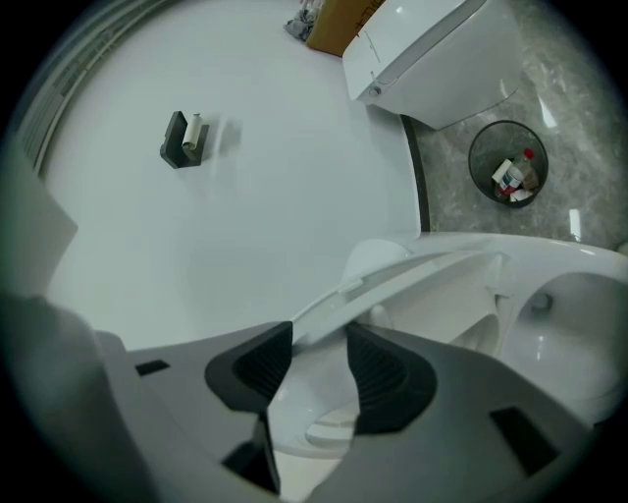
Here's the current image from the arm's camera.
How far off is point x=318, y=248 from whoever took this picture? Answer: approx. 19.7 inches
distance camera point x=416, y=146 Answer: approx. 26.0 inches
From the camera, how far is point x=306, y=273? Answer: approx. 19.3 inches
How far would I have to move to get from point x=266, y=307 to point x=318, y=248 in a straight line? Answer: approx. 10.4 inches
